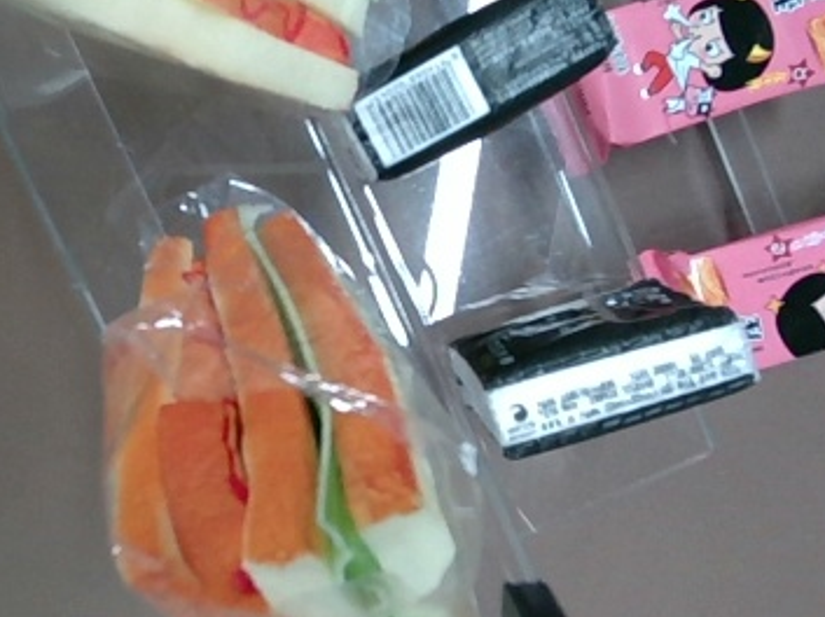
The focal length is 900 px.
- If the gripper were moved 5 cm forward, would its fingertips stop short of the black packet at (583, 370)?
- yes
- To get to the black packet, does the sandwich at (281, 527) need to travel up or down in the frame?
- up
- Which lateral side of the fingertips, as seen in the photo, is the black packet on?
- right
